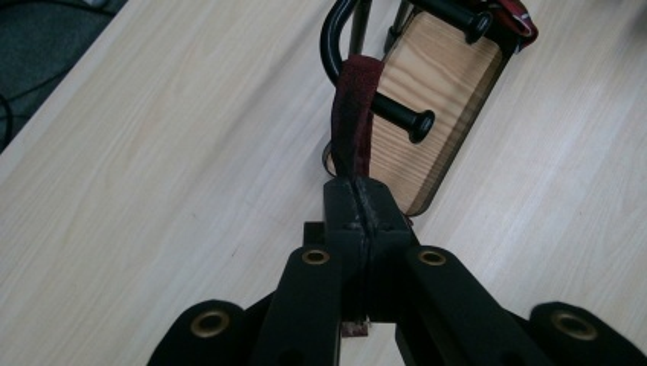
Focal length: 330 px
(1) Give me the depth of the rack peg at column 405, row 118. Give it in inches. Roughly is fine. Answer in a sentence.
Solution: Along the camera's viewing axis, the rack peg at column 405, row 118 is 4 inches out.
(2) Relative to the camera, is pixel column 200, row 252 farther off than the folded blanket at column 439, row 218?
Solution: This photo doesn't show any folded blanket.
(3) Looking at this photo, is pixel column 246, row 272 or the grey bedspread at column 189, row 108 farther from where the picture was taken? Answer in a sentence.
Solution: I can't find the grey bedspread in this picture.
